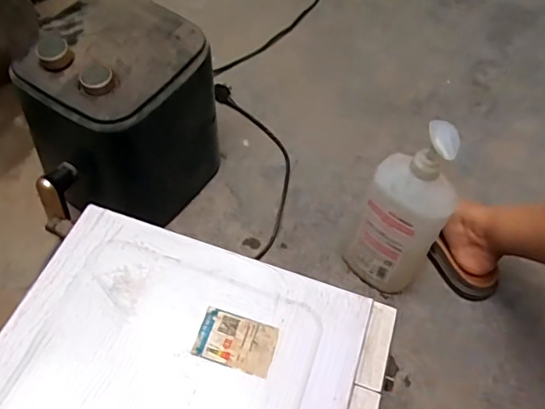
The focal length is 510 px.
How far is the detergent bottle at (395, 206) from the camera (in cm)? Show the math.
Endpoints: (453, 124), (362, 280)
Actual size ≈ 23.8 cm
Apparent size = sqrt((453 - 362)^2 + (280 - 124)^2) = 181 px
Depth = focal length * actual size / apparent size = 510 * 23.8 / 181 = 67.1 cm
